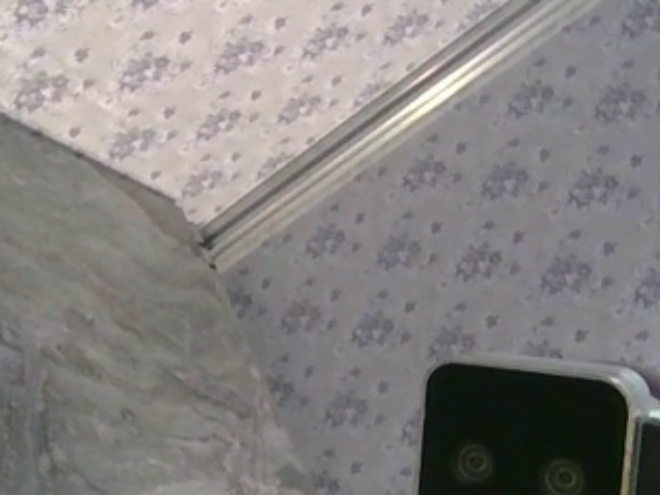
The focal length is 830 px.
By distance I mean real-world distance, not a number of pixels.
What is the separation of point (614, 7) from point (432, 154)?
22.6 cm

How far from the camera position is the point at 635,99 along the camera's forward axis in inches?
31.58

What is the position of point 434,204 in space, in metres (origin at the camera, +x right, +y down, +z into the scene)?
(0.108, -0.043, 0.864)

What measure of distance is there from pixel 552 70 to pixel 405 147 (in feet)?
0.547

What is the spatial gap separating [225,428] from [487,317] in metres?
0.290

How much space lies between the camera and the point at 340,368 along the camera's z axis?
862mm

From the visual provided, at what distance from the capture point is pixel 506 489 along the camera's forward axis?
6.36 inches

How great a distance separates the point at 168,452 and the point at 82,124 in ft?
1.016

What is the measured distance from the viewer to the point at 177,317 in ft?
2.339

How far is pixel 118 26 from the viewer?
2.162 feet

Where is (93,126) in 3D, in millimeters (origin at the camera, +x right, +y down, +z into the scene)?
(-209, -105, 735)

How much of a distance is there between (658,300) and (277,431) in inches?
14.42

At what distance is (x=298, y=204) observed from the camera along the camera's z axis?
92.7 cm

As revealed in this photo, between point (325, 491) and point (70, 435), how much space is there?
39.1 cm

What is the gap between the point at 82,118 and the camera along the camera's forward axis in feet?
2.362

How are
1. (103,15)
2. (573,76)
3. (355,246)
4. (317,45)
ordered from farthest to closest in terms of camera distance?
(355,246)
(573,76)
(317,45)
(103,15)

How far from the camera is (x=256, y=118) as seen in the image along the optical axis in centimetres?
83.0

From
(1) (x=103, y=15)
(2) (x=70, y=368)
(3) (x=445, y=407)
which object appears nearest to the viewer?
(3) (x=445, y=407)

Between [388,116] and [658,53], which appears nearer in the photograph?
[658,53]

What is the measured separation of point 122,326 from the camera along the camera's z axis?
2.061ft

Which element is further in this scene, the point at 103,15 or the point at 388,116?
the point at 388,116

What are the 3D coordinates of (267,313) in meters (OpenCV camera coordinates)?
(-0.070, 0.075, 0.917)

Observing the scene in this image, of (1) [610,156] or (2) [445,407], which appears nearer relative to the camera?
(2) [445,407]
